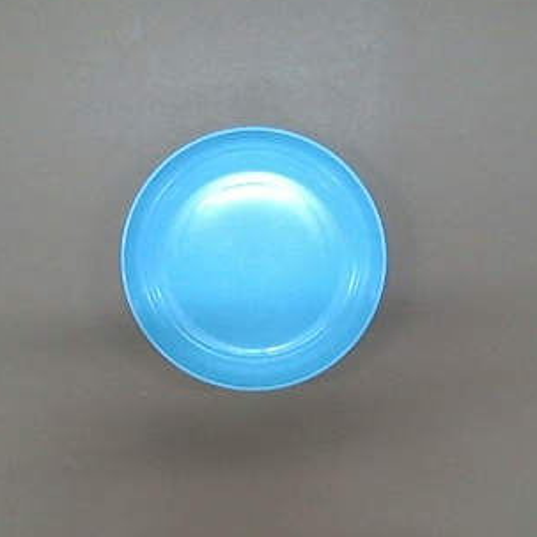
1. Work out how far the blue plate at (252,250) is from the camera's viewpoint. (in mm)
Approximately 532 mm.
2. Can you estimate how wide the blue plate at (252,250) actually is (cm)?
Approximately 19.8 cm.
